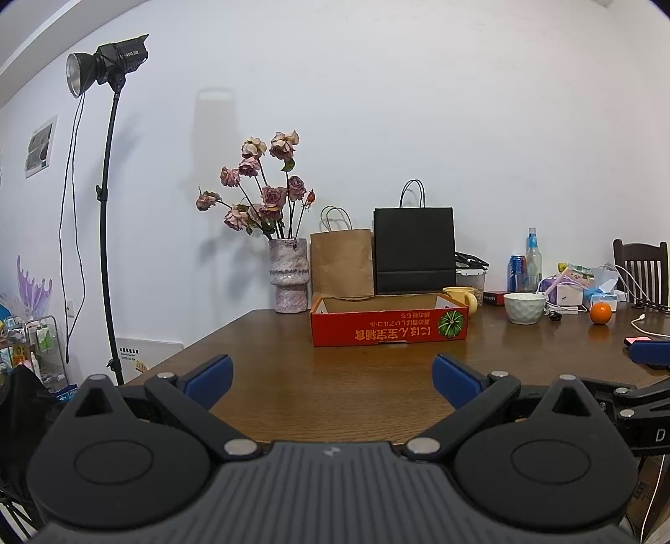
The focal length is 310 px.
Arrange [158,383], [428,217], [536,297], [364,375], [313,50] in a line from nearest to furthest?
[158,383] < [364,375] < [536,297] < [428,217] < [313,50]

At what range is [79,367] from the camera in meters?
1.244

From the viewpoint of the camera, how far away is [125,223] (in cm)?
114.0

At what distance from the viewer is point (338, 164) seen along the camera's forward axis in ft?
3.411

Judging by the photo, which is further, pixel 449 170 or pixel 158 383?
pixel 449 170

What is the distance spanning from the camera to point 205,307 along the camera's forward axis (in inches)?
44.68

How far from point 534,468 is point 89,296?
169.3cm

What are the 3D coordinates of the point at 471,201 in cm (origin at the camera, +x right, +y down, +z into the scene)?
(48.5, -27.6, 100.7)

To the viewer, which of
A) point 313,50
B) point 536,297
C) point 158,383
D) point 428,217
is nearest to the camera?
point 158,383

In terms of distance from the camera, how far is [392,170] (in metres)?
1.024

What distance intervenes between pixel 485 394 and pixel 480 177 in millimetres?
1105

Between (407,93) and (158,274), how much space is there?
120.4cm

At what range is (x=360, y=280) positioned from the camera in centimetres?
98.8

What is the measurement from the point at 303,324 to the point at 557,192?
3.516ft

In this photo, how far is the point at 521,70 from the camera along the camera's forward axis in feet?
3.034

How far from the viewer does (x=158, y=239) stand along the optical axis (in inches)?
44.50

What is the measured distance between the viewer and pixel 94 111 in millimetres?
1112

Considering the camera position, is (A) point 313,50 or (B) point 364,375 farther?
(A) point 313,50

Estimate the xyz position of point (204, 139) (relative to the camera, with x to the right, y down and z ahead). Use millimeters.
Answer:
(-516, -556, 1076)

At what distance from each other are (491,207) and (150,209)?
133.3cm

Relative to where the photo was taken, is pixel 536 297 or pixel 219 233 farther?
pixel 219 233

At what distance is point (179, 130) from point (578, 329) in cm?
151.4

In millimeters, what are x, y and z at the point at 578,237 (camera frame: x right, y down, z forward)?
(985, -167, 969)
